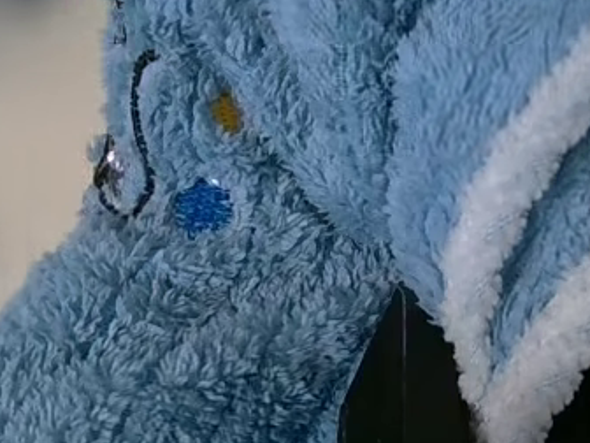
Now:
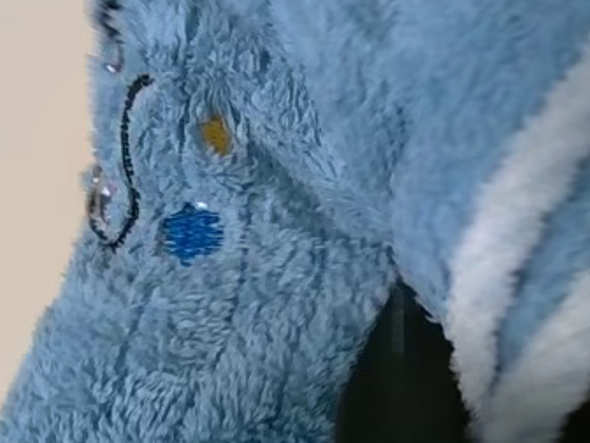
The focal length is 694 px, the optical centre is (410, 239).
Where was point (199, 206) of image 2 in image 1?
moved
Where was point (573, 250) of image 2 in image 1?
moved
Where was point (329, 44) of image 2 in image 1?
moved
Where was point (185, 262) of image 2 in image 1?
moved
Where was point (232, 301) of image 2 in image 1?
moved
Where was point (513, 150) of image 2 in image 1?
moved
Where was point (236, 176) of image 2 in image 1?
moved
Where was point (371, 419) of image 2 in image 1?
on the gripper
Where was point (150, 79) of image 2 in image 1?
moved
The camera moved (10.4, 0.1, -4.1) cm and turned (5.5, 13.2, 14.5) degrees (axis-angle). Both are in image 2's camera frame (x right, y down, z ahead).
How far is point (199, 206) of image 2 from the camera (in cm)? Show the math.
In image 1: it moved, so can't triangulate
Depth by eye ≈ 12.4 cm
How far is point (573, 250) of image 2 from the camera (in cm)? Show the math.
In image 1: it moved, so can't triangulate
Depth by eye ≈ 8.3 cm
